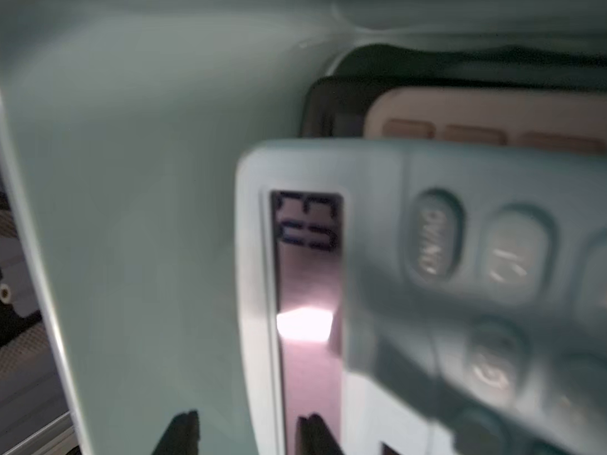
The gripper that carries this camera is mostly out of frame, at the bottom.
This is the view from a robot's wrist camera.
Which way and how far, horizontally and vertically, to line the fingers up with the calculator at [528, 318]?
5.1 centimeters right and 4.1 centimeters up, roughly.
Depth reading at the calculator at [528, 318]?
It's about 7.0 centimeters away.
